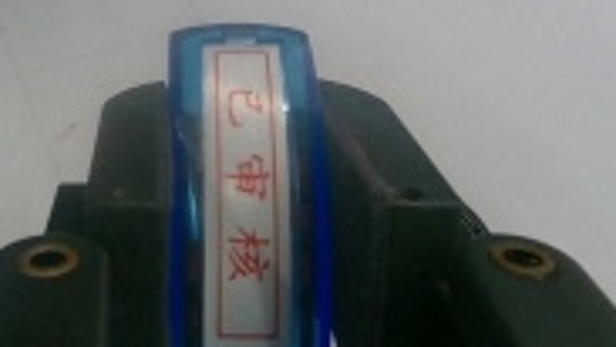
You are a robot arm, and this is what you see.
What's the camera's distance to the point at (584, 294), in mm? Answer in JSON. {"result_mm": 72}
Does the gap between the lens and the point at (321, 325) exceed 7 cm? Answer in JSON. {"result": true}
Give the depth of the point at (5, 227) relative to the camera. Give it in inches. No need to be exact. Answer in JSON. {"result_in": 11}
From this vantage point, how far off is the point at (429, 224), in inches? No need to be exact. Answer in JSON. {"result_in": 3}
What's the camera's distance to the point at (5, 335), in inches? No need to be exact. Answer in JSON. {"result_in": 2}
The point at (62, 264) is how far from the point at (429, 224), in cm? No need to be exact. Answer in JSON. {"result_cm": 4}
